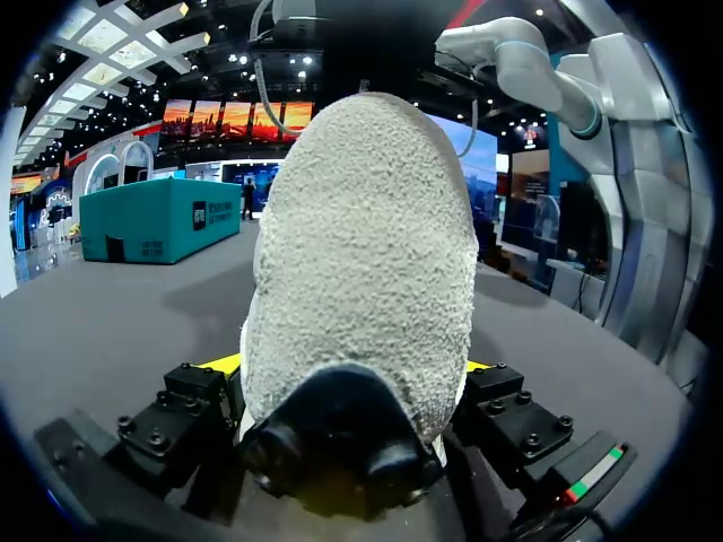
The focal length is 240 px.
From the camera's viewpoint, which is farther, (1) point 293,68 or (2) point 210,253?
(1) point 293,68

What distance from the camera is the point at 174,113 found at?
3.929 meters

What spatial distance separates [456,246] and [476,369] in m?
0.051

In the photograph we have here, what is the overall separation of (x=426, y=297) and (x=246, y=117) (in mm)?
6467

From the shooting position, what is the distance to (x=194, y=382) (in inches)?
2.47

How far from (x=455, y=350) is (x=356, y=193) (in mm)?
53

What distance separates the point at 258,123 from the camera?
4.776 meters

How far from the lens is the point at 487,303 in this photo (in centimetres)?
26.6

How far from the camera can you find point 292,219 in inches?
2.53

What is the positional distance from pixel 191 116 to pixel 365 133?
696.2 centimetres

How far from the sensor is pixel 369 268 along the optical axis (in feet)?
0.200

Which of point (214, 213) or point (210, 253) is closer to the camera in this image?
point (210, 253)

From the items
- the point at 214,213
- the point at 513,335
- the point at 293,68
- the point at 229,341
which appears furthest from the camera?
the point at 293,68

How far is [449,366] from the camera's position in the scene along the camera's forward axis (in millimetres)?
61

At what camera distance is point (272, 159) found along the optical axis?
5.198 metres

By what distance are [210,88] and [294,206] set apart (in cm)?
699.4

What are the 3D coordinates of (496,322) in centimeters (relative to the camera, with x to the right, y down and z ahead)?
(15.3, 5.7, 21.5)

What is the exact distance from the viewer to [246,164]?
5.059 m

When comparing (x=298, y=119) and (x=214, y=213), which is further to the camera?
(x=298, y=119)

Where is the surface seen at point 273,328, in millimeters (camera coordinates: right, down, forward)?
(-21, 16, 61)

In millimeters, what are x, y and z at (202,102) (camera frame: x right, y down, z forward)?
(-3814, -4272, 4089)

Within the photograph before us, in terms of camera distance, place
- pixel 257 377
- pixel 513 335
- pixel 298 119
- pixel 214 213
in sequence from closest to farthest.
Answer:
pixel 257 377
pixel 513 335
pixel 214 213
pixel 298 119

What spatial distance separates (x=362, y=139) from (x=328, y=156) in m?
0.011
